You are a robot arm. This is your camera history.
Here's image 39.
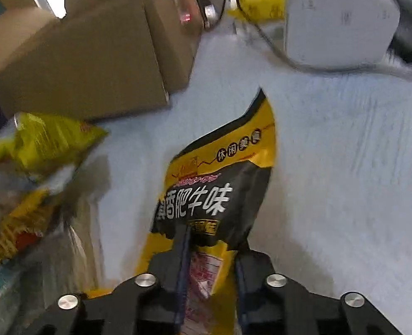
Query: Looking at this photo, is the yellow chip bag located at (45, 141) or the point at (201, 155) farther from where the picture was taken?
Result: The yellow chip bag located at (45, 141).
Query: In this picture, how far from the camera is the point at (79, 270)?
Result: 15.6 cm.
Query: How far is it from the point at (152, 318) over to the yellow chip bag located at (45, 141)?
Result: 20.2 cm.
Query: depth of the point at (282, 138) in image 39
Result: 20.3 cm.
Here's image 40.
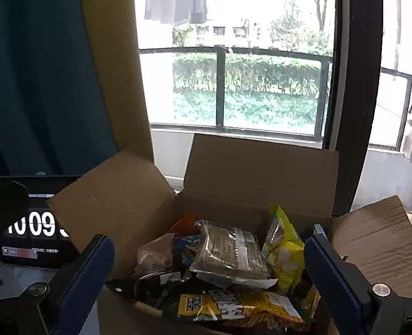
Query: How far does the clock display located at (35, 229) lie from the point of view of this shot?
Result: 39.9 cm.
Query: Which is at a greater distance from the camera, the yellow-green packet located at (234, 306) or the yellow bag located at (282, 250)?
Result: The yellow bag.
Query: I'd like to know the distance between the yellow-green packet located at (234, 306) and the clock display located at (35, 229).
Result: 38.3 cm.
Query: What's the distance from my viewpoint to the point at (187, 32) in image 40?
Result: 168.7 cm.
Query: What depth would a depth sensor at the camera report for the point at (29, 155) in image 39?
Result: 19.4 cm.
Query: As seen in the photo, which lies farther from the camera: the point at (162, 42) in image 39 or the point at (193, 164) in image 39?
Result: The point at (162, 42) in image 39.
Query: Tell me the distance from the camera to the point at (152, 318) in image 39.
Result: 6.6 cm.
